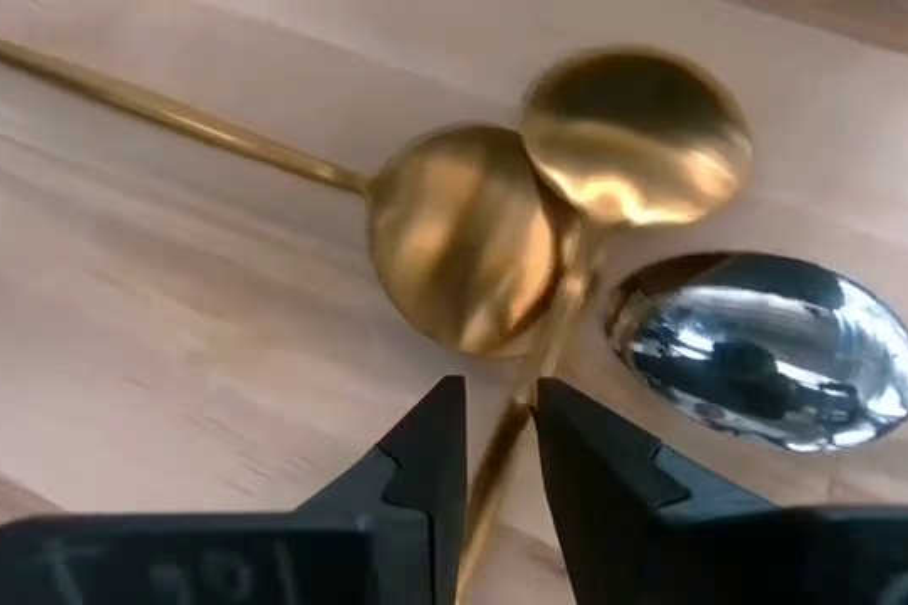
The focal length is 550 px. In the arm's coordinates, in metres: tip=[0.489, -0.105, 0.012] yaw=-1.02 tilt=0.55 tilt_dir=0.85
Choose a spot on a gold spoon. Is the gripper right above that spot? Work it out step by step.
Gold spoon: at (463, 226)
Where the gripper would land: (515, 393)
Gap right in the picture ~ -0.010 m
Gap up in the picture ~ 0.035 m
Picture right, in the arm's axes = (cos(yaw), sin(yaw)) = (cos(-1.02), sin(-1.02)) = (0.523, -0.852)
Picture up, in the arm's axes = (-sin(yaw), cos(yaw)) = (0.852, 0.523)
Move = gap right * picture right + gap up * picture up = -0.010 * (0.523, -0.852) + 0.035 * (0.852, 0.523) = (0.025, 0.027) m
Goal = tip + move = (0.489, -0.105) + (0.025, 0.027) = (0.514, -0.078) m
Distance to move = sqrt(0.025**2 + 0.027**2) = 0.037 m
Lined up (within 0.02 m)? 0.037 >= 0.02, so no
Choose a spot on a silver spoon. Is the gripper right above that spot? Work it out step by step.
Silver spoon: at (772, 350)
Where the gripper would land: (515, 393)
Gap right in the picture ~ 0.053 m
Gap up in the picture ~ 0.008 m
Picture right, in the arm's axes = (cos(yaw), sin(yaw)) = (cos(-1.02), sin(-1.02)) = (0.523, -0.852)
Picture up, in the arm's axes = (-sin(yaw), cos(yaw)) = (0.852, 0.523)
Move = gap right * picture right + gap up * picture up = 0.053 * (0.523, -0.852) + 0.008 * (0.852, 0.523) = (0.035, -0.041) m
Goal = tip + move = (0.489, -0.105) + (0.035, -0.041) = (0.524, -0.146) m
Distance to move = sqrt(0.035**2 + (-0.041)**2) = 0.054 m
Lined up (within 0.02 m)? 0.054 >= 0.02, so no
